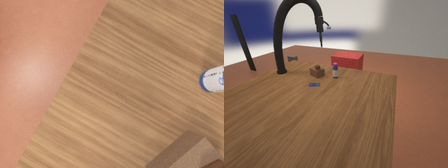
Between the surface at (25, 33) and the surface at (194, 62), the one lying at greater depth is the surface at (25, 33).
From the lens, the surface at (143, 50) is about 14.4 inches away.
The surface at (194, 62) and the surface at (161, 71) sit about 2.6 inches from each other.
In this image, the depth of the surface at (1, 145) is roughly 49.5 inches.
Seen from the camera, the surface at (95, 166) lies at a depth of 13.7 inches.
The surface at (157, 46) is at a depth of 14.4 inches.
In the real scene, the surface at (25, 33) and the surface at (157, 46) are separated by 47.1 inches, point to point.
